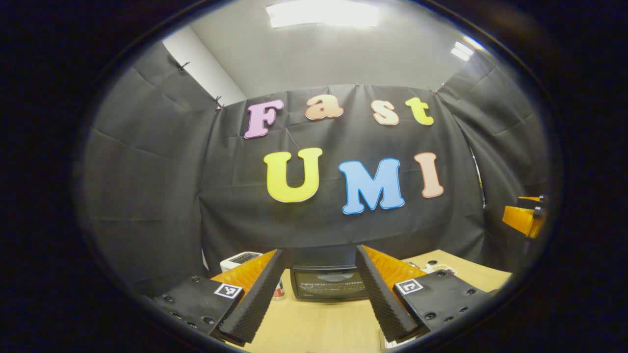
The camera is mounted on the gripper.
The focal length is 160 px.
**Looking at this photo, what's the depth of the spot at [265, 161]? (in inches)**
It's 37.0 in away.

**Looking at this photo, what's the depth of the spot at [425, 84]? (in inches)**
It's 59.4 in away.

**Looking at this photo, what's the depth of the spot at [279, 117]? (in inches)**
It's 39.9 in away.

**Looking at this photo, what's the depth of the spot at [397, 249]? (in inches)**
It's 29.4 in away.

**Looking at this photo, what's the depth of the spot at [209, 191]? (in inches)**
It's 35.2 in away.

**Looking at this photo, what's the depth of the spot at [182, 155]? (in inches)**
It's 29.8 in away.

